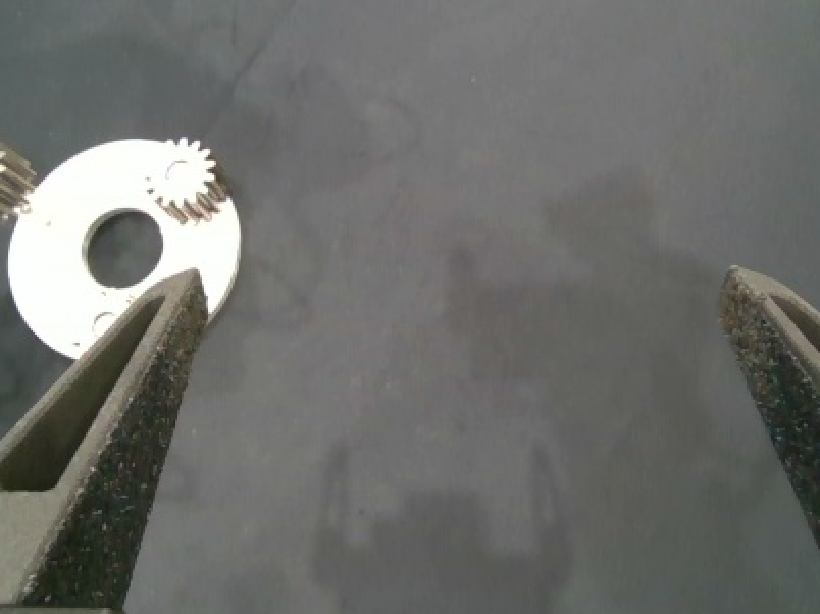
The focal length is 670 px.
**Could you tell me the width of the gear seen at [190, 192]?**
4.5 cm

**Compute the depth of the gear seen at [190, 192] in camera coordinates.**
38.4 cm

